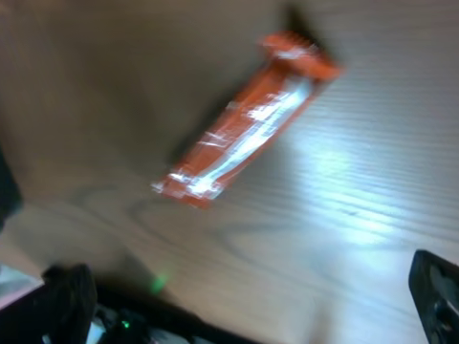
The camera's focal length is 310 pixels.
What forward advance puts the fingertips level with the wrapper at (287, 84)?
Estimated 14 centimeters.

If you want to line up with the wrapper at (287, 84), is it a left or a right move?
I'm going with right.

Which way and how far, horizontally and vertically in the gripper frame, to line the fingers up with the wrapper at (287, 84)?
Move the gripper 3 centimeters to the right and 4 centimeters up.

